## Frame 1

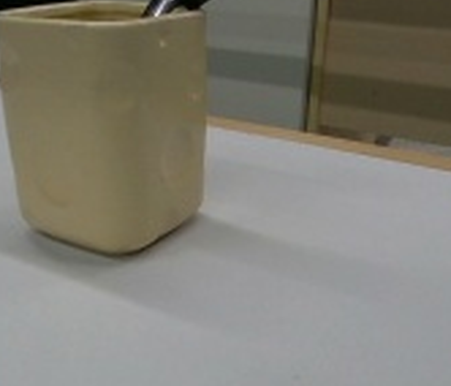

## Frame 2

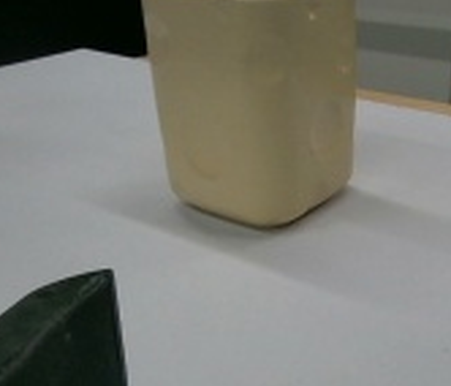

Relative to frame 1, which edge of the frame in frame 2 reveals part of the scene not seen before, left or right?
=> Left
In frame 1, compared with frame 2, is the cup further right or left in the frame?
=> Left
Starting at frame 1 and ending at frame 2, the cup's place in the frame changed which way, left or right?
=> Right
